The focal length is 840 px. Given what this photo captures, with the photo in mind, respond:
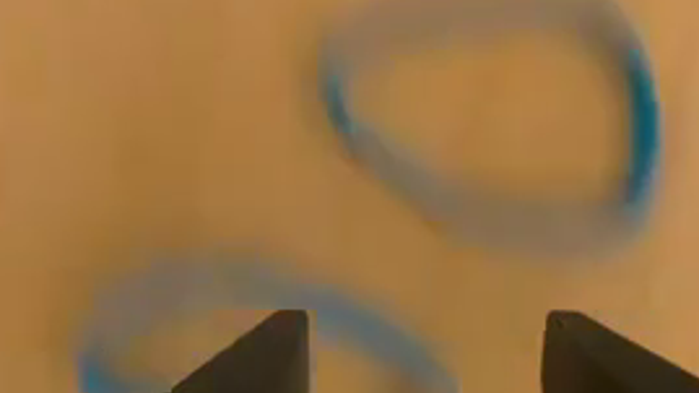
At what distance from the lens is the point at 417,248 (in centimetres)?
16.2

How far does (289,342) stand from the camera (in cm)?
9.4

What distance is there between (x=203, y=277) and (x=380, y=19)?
5.8 centimetres

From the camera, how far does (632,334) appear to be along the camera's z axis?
0.563ft

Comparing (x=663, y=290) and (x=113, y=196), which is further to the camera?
(x=663, y=290)

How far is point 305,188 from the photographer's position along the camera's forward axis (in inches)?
6.19

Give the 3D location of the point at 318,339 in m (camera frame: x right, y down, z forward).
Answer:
(-0.006, 0.027, 0.160)

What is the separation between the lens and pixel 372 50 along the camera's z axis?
157 millimetres

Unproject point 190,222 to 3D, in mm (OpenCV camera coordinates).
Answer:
(-29, 5, 154)

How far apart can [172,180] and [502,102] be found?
0.064 m

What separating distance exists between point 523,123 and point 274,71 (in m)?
0.049

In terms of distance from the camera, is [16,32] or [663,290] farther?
[663,290]

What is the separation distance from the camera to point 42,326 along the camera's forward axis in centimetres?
15.1

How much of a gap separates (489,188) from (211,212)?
0.175 ft

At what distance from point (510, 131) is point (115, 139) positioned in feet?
0.243

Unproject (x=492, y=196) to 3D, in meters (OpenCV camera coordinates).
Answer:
(0.028, 0.000, 0.164)

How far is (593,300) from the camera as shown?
169mm

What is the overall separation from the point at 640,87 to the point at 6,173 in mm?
121

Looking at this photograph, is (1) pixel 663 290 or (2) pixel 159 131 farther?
(1) pixel 663 290

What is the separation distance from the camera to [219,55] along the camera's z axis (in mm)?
152

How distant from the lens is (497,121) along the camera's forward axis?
0.163 m
